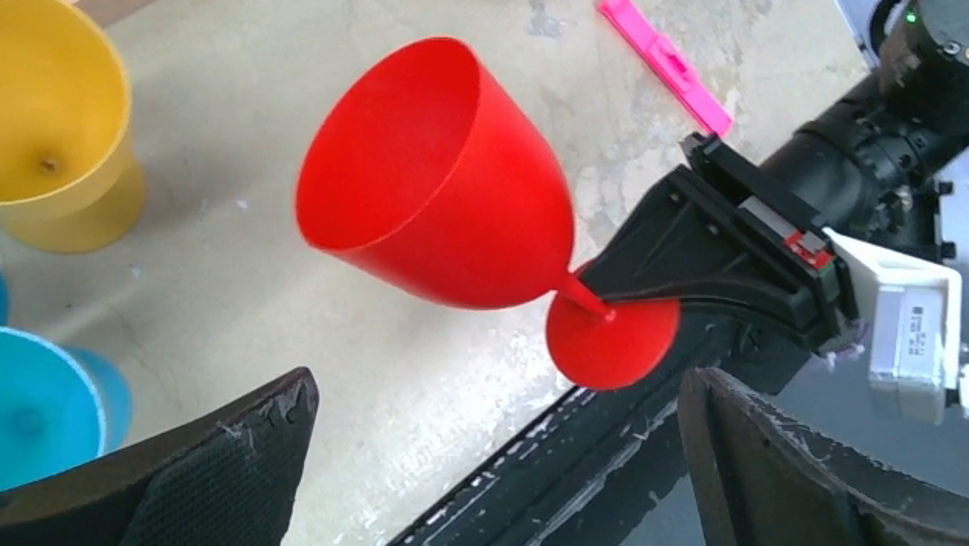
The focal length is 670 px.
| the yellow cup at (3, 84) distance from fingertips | 283mm |
